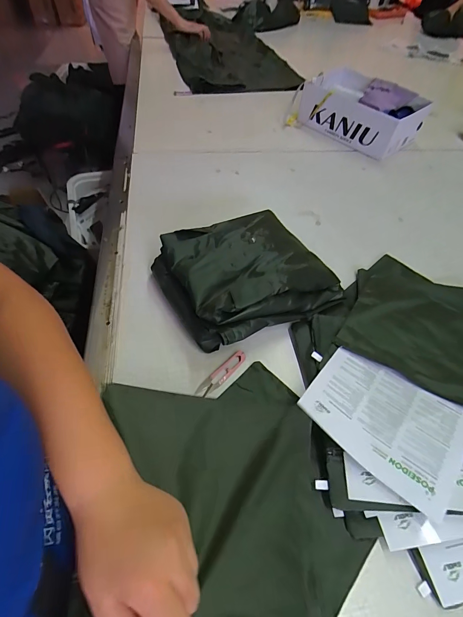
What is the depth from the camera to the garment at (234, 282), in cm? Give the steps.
Edge pixels: (171, 307), (315, 254)
Real size across the view ≈ 28.8 cm
Size in pixels = √((315 - 171)² + (307 - 254)²) = 153 px
Focal length ≈ 320 px
Depth = focal length × real size / size in pixels = 320 × 28.8 / 153 = 60.2 cm
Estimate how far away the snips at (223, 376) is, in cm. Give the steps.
Edge pixels: (198, 396), (244, 352)
Real size across the view ≈ 10.3 cm
Size in pixels = √((244 - 198)² + (396 - 352)²) = 64 px
Depth = focal length × real size / size in pixels = 320 × 10.3 / 64 = 51.5 cm
